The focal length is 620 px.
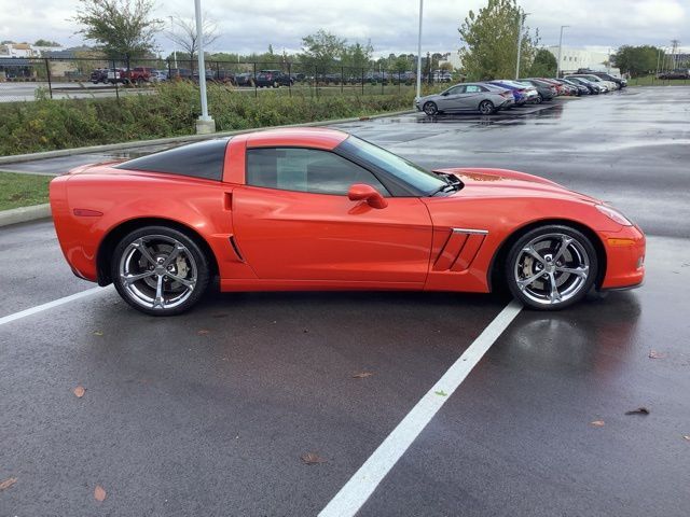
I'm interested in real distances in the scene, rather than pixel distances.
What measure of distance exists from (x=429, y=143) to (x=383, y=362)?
14378 millimetres

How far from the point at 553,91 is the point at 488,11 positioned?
10.1m

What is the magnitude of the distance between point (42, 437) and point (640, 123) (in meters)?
25.0

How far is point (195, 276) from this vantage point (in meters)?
4.82

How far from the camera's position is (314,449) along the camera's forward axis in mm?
3084

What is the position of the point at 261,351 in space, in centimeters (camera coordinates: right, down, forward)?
(-58, 64, 425)

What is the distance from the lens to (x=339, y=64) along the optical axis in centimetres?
6091

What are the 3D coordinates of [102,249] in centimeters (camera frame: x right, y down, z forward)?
(-190, -7, 485)

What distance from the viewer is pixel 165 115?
69.4ft

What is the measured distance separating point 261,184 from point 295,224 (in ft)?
1.47

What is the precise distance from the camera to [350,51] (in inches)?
2490

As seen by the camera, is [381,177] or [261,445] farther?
[381,177]

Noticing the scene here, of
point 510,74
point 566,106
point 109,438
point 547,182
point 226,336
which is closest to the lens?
point 109,438

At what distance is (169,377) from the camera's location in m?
3.89

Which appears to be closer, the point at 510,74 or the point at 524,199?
the point at 524,199

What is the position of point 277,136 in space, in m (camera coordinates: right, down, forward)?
(-0.55, -1.00, 5.04)

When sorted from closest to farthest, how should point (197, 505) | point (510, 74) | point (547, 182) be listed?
1. point (197, 505)
2. point (547, 182)
3. point (510, 74)

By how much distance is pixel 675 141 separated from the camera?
17188mm

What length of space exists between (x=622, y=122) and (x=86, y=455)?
2536 centimetres

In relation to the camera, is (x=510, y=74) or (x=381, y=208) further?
(x=510, y=74)

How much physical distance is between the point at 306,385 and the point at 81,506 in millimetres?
1451

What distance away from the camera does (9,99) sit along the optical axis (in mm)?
22922

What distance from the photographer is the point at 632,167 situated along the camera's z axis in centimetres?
1235
